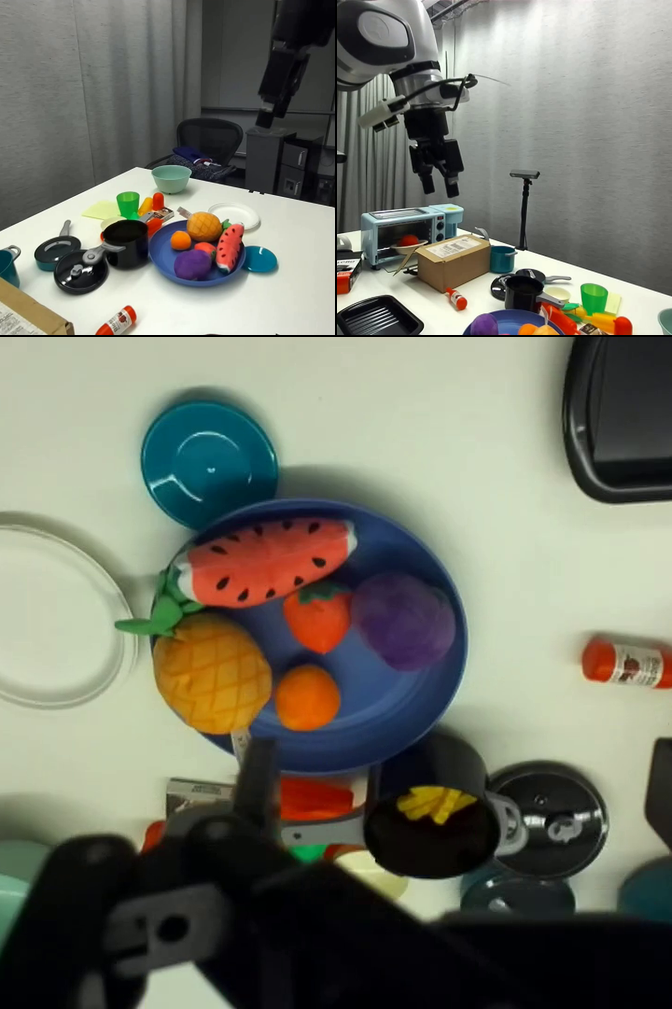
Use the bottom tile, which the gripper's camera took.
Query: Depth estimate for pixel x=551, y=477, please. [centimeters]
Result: 50.0
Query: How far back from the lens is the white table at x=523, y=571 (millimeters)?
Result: 539
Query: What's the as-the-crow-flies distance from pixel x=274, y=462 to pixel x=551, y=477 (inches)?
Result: 7.9
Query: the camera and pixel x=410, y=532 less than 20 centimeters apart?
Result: No
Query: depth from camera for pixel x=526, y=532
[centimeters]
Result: 52.2
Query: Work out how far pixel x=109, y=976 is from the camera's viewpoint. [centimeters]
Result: 9.3
